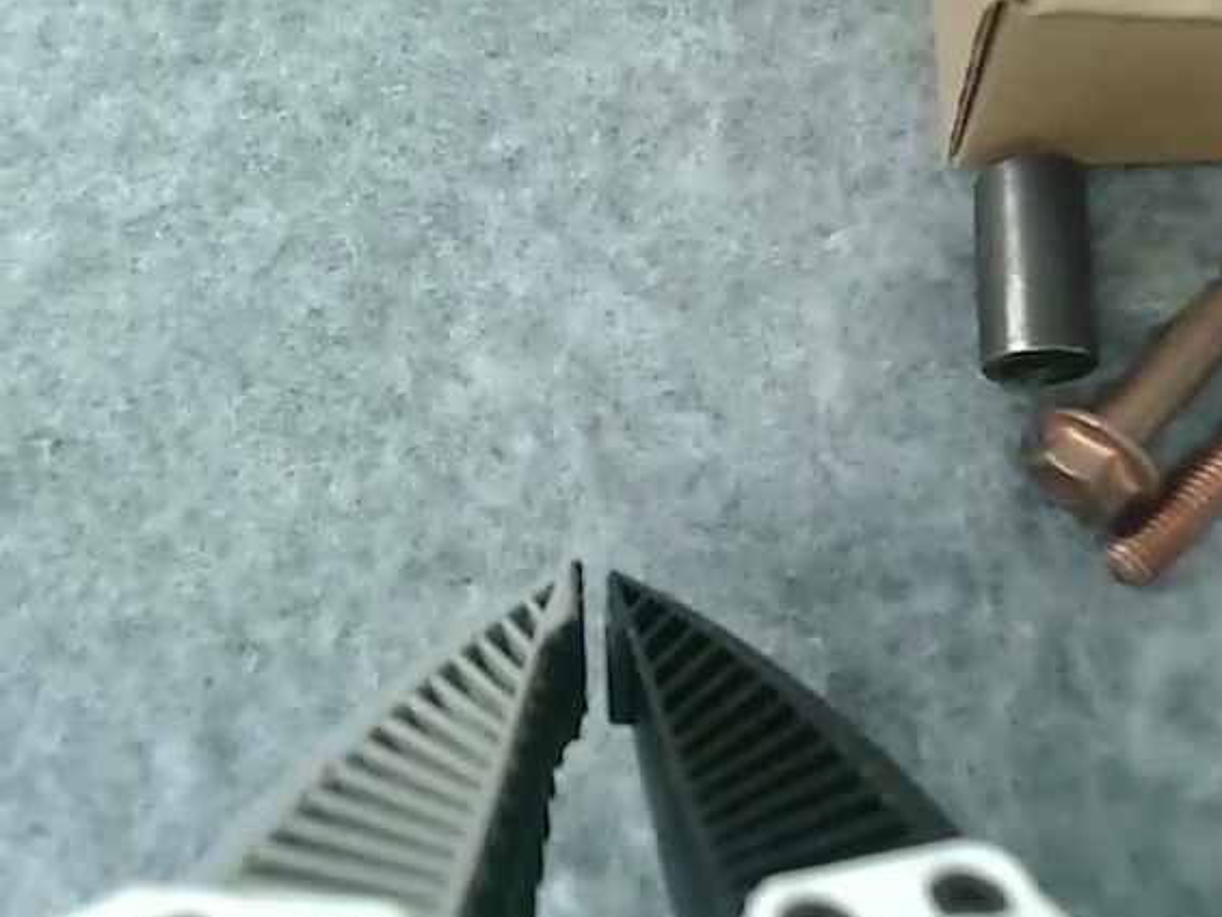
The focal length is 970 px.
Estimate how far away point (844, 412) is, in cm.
16.1
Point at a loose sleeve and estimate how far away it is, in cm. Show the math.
Pixel: (1034, 264)
Endpoints: (1029, 156), (1039, 383)
Span in pixels = √((1039 − 1029)² + (383 − 156)²) = 227 px
Actual span ≈ 3.6 cm
Depth = focal length × actual span / span in pixels = 970 × 3.6 / 227 = 15.4 cm
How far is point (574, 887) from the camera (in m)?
0.15
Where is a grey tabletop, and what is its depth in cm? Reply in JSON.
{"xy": [327, 256], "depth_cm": 18.0}
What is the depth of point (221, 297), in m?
0.18
